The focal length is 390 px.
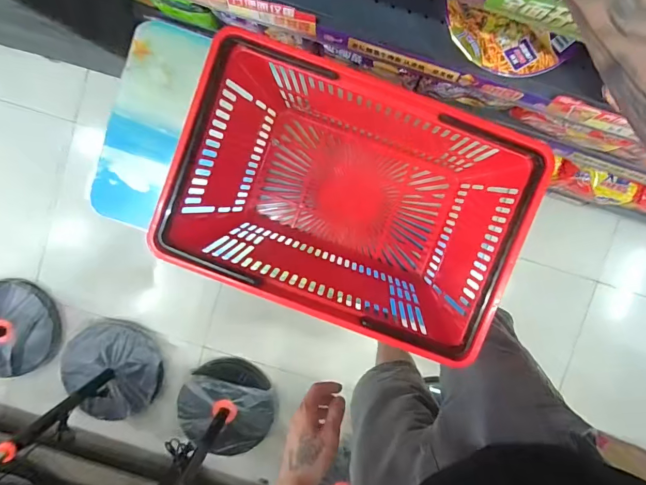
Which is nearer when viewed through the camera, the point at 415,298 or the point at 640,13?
the point at 640,13

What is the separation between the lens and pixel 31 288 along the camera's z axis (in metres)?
1.45

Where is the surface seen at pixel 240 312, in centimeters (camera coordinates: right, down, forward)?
(-28.5, 24.1, 142.4)

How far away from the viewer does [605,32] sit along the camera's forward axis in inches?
6.20

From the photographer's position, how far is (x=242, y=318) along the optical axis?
1425 millimetres

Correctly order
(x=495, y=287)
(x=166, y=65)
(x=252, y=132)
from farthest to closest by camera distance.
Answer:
(x=166, y=65)
(x=252, y=132)
(x=495, y=287)

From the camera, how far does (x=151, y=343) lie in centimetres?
141.9

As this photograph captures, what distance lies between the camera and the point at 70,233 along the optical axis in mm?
1404

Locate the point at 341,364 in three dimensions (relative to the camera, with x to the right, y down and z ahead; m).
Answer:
(0.069, 0.413, 1.362)

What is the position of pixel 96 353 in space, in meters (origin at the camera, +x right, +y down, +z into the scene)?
(-0.760, 0.370, 1.420)

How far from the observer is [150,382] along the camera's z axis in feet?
4.69

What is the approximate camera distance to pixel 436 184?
74.9 cm

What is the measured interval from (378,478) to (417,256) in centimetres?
37.9

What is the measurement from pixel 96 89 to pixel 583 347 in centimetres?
225.8

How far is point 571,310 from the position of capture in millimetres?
1395

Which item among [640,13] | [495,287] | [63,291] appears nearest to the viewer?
[640,13]

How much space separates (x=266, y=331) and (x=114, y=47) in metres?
0.96

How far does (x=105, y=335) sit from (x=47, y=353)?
0.29 meters

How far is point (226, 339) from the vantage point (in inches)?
56.39

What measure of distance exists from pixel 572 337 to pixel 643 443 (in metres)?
0.65

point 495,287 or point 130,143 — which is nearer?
point 495,287

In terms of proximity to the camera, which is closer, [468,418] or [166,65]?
[468,418]

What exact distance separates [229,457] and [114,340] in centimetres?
54.9
